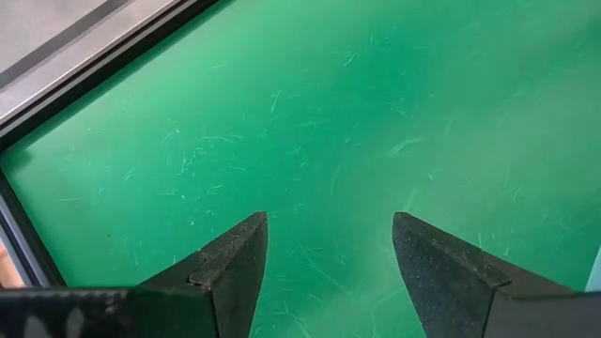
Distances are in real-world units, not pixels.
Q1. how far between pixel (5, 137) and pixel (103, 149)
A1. 10.7 centimeters

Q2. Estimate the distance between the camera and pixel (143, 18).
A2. 34.8 centimeters

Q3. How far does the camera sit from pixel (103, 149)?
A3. 32.4 centimeters

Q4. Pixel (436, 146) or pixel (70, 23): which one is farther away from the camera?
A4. pixel (70, 23)

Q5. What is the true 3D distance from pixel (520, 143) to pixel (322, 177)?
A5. 20.1 centimeters

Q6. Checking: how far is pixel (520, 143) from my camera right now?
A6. 30.1 centimeters

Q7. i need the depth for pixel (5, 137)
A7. 32.5 centimeters

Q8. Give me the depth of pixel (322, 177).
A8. 30.4 centimeters

